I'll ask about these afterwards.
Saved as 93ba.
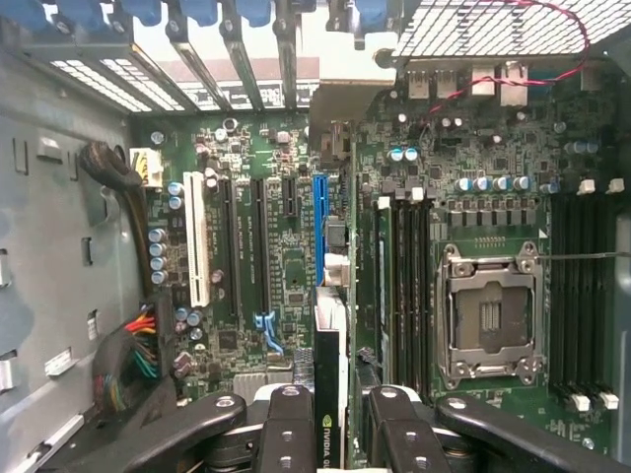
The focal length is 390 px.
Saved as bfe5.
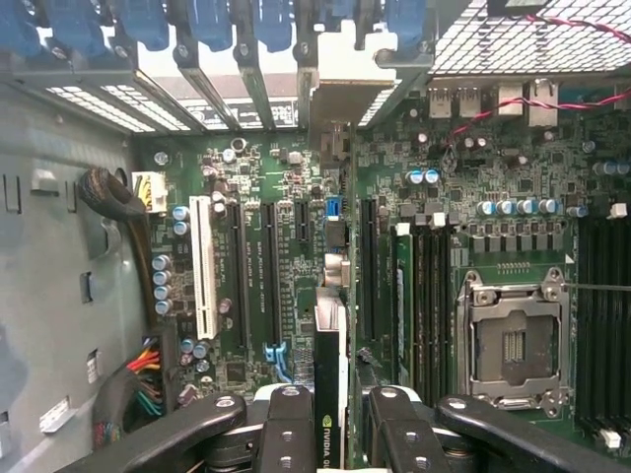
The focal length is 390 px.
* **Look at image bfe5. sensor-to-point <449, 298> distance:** 24.8 cm
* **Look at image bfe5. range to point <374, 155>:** 24.3 cm
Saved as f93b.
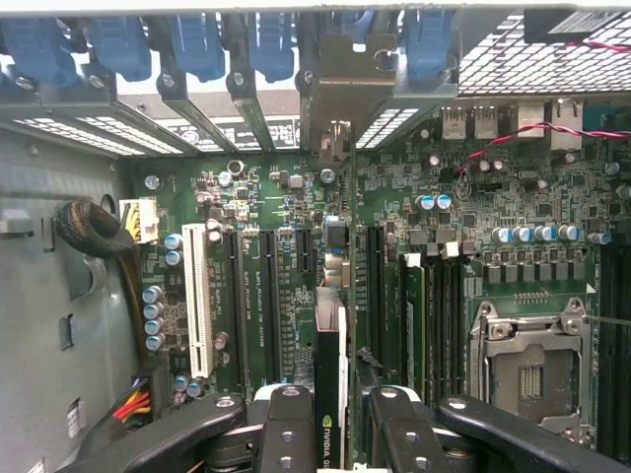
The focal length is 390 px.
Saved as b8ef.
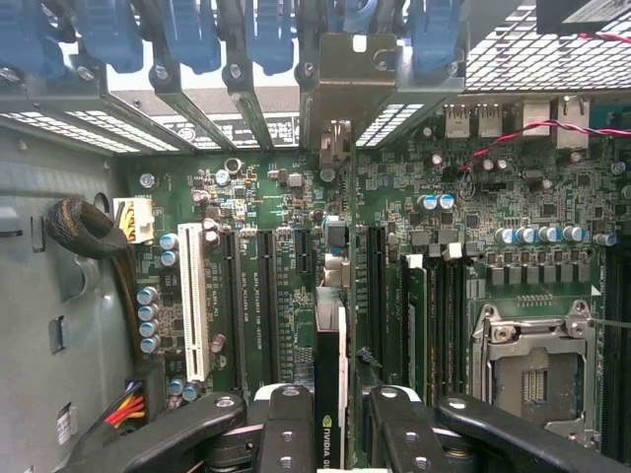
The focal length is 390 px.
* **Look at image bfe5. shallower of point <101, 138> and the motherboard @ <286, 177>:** point <101, 138>
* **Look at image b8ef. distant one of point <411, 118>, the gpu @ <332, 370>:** point <411, 118>
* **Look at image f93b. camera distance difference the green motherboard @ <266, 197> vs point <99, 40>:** 12.7 cm
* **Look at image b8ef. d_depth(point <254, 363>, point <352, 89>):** 11.5 cm
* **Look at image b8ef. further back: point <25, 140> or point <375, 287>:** point <375, 287>
